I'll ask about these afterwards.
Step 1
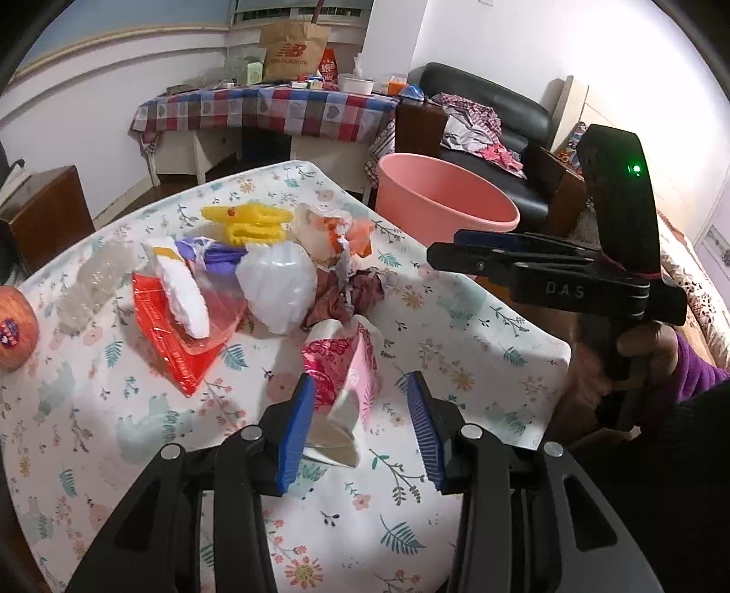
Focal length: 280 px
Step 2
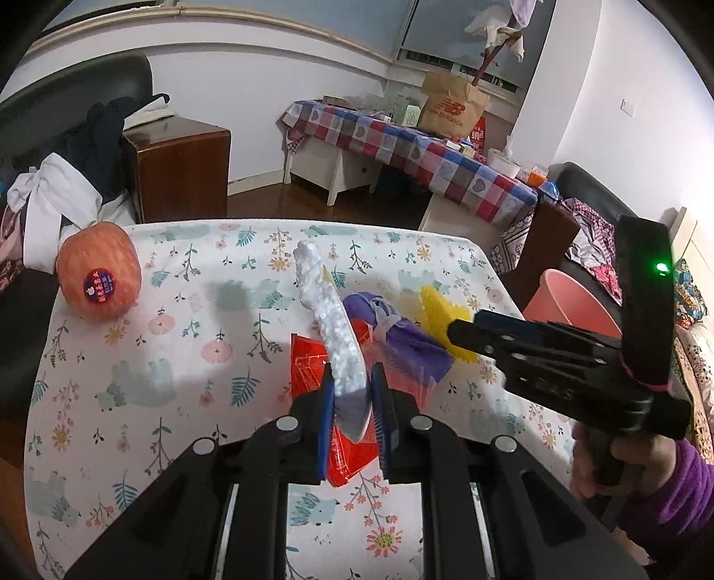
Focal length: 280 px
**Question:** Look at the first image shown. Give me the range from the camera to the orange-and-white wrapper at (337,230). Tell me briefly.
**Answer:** Roughly 253 millimetres.

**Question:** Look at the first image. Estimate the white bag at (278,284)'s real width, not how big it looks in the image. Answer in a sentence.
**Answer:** That'd be about 51 millimetres.

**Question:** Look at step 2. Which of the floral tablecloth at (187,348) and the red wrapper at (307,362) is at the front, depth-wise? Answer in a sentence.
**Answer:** The red wrapper is closer.

